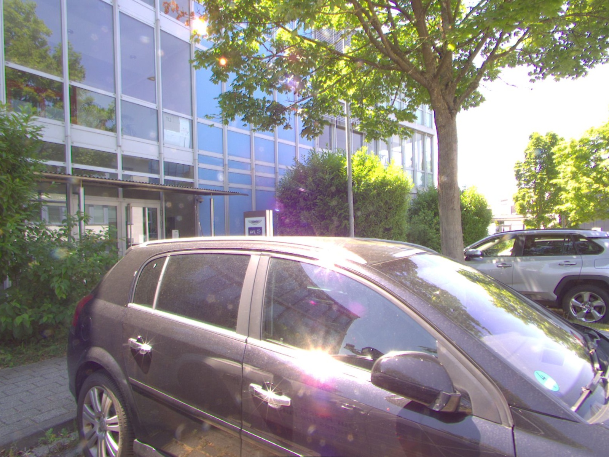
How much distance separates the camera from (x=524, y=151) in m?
26.2

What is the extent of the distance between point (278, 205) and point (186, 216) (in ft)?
12.2

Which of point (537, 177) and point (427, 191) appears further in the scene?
point (537, 177)

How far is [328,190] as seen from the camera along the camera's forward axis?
35.8ft

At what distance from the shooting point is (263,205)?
13.8 m

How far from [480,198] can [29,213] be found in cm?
1752

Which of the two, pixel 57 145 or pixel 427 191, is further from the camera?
pixel 427 191

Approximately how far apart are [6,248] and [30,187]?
3.32 feet

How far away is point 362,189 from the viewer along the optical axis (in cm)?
1061

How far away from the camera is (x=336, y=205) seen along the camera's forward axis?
10623 mm

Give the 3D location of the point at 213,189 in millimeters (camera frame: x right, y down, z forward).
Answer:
(-2937, -1221, 12055)

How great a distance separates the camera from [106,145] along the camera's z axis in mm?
9342

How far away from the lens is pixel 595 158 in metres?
19.7

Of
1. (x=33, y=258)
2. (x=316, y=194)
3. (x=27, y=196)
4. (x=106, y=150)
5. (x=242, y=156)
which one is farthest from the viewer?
(x=242, y=156)

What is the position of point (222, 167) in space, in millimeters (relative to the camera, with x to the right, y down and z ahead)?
(-2701, -1927, 12395)

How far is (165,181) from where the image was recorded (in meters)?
10.6

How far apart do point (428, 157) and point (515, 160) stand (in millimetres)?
8088

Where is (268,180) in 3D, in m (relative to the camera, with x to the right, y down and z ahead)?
(-1.35, -1.73, 14.01)

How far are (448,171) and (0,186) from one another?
5652 millimetres

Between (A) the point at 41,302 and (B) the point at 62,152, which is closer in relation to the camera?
(A) the point at 41,302

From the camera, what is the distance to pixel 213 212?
9.88 m

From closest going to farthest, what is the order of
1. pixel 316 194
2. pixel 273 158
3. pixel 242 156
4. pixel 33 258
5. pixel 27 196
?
1. pixel 27 196
2. pixel 33 258
3. pixel 316 194
4. pixel 242 156
5. pixel 273 158

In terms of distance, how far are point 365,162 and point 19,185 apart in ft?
29.8
